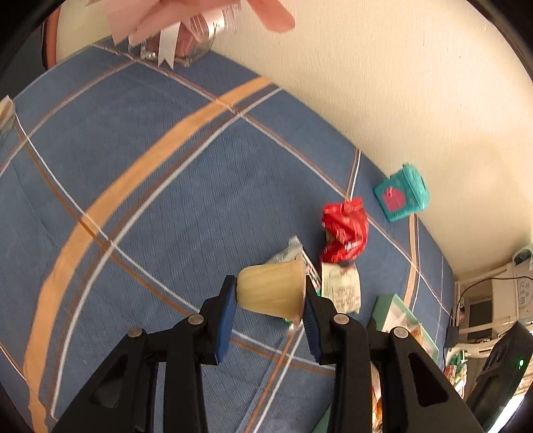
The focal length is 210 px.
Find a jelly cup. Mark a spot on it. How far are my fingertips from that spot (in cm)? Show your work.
Where the fingertips would meet: pixel (265, 282), depth ≈ 13.1 cm
Jelly cup: pixel (271, 290), depth ≈ 10.1 cm
Ahead = object depth − fingertip depth = 10.1 − 13.1 = -3.0 cm
Right of the fingertips ≈ 0.3 cm
Down from the fingertips ≈ -0.3 cm
Straight-line distance = √(ahead² + right² + down²) = √((-3.0)² + 0.3² + (-0.3)²) = 3.0 cm
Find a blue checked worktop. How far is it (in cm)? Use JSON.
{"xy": [166, 206], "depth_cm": 17.4}
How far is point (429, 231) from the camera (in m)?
0.45
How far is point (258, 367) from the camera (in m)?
0.16
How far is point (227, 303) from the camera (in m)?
0.09
